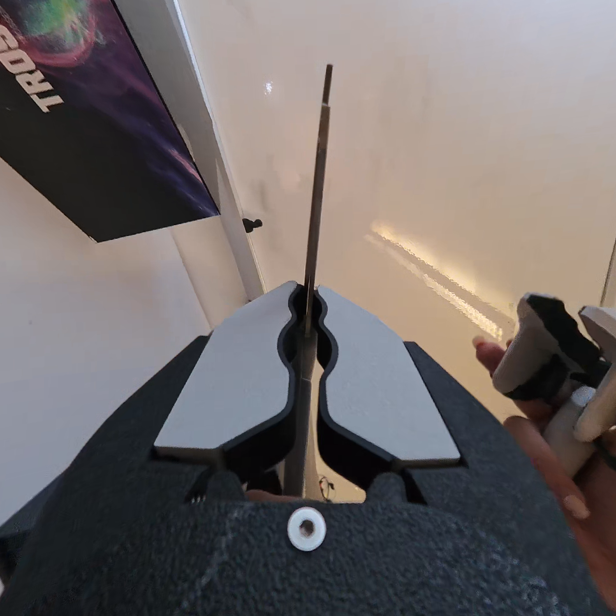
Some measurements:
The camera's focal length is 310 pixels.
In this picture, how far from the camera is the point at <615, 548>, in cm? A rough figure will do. Approx. 18cm
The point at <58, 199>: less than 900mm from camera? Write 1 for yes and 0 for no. 1
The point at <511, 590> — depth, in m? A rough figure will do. Approx. 0.04m
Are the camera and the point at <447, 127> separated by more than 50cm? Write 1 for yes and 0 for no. 1
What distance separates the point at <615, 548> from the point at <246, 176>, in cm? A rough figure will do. Approx. 89cm
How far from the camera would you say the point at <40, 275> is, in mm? Approx. 400mm
